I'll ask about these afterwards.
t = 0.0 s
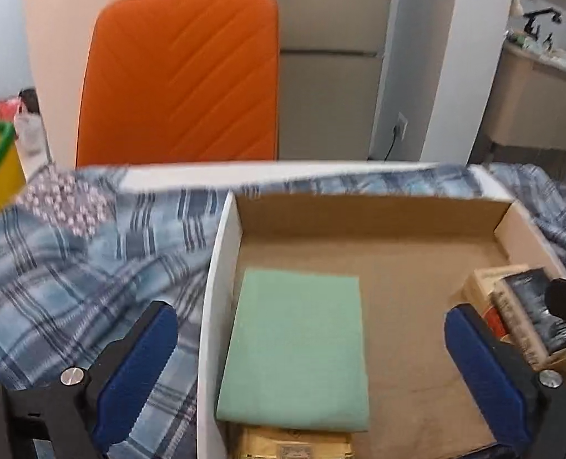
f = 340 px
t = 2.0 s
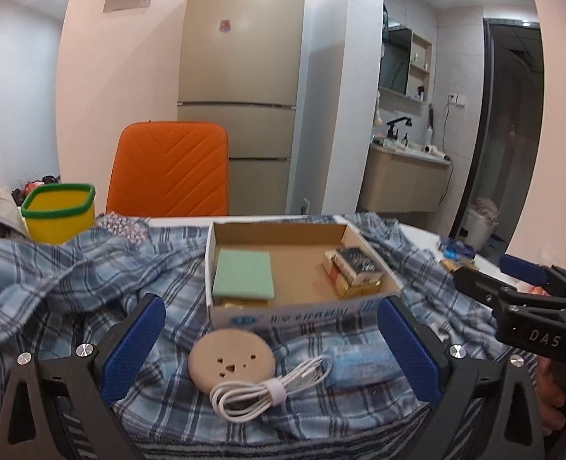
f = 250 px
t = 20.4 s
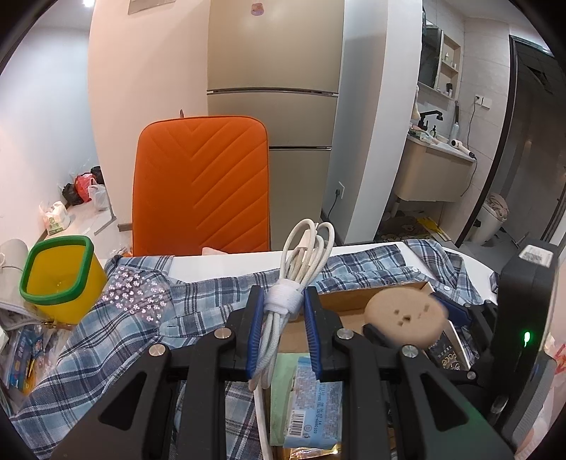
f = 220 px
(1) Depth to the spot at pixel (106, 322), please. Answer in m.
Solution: roughly 0.183 m
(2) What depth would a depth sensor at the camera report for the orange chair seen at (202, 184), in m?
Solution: roughly 0.466 m
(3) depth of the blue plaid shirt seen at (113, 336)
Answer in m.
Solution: roughly 0.172 m
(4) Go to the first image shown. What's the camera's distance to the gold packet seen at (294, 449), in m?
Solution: roughly 0.137 m
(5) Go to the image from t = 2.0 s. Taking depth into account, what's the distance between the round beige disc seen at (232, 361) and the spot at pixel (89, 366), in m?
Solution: roughly 0.175 m
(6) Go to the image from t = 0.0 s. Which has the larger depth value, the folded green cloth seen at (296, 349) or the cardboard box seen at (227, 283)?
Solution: the cardboard box
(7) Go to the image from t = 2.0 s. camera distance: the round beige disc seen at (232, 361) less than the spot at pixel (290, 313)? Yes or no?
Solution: yes
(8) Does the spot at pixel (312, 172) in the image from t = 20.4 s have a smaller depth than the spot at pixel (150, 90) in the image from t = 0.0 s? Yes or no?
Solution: no
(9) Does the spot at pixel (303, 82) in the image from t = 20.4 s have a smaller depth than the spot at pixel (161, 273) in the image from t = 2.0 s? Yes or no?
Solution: no
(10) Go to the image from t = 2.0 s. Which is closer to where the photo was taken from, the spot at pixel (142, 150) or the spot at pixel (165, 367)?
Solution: the spot at pixel (165, 367)
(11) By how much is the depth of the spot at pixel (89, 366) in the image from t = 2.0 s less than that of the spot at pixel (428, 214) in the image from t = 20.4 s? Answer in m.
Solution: 1.838 m
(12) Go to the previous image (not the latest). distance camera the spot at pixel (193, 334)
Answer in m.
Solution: roughly 0.245 m
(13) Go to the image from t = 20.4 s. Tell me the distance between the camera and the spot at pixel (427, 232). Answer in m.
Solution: roughly 1.713 m
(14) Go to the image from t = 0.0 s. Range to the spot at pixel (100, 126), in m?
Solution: roughly 0.531 m
